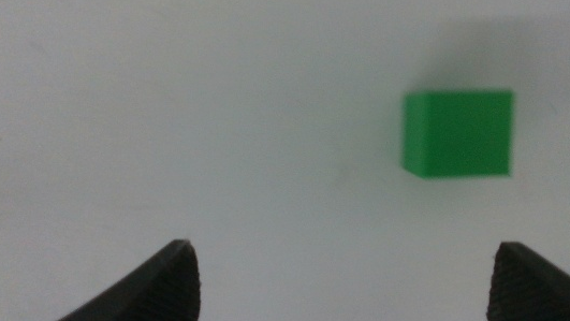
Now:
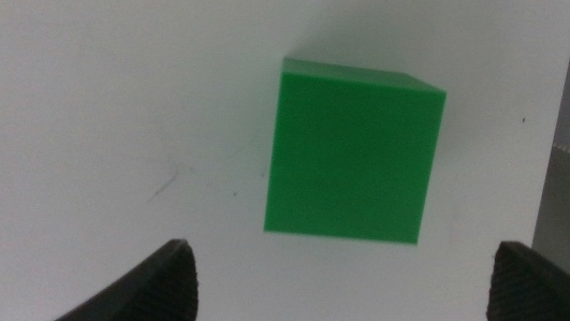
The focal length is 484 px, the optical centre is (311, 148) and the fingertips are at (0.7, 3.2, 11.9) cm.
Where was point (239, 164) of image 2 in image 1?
[382, 160]
